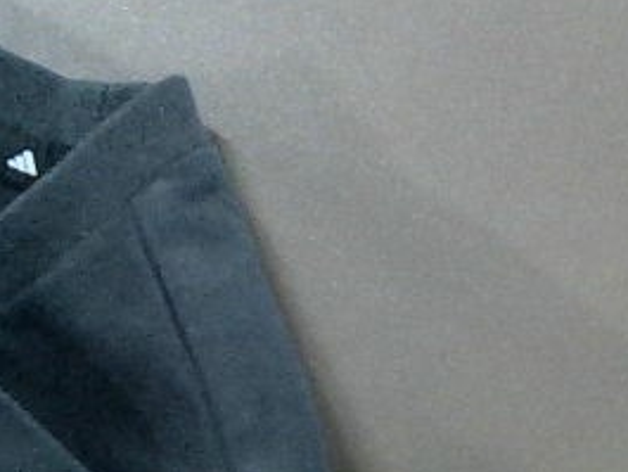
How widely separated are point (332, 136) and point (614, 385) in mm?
70

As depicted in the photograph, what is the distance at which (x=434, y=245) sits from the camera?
0.212m

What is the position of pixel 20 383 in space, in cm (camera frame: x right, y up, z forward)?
(-5.6, -2.8, 20.5)

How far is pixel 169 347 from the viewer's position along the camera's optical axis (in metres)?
0.198

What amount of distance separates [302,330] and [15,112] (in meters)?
0.072

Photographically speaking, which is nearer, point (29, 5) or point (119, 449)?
point (119, 449)

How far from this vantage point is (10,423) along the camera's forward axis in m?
0.190

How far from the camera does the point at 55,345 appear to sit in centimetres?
20.4

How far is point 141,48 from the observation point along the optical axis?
0.222 meters

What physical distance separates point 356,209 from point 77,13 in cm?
7.0

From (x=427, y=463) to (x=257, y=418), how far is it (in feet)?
0.114

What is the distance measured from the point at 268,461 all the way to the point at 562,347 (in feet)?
0.193

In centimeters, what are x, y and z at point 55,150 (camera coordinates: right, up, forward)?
(-5.1, 1.7, 21.5)

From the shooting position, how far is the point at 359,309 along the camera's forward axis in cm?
21.1

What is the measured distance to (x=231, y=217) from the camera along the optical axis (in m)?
0.207

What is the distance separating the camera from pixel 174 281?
202 mm

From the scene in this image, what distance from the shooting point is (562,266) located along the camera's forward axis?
8.28 inches

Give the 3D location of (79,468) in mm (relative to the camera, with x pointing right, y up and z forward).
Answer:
(-42, -41, 189)

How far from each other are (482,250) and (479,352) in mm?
19
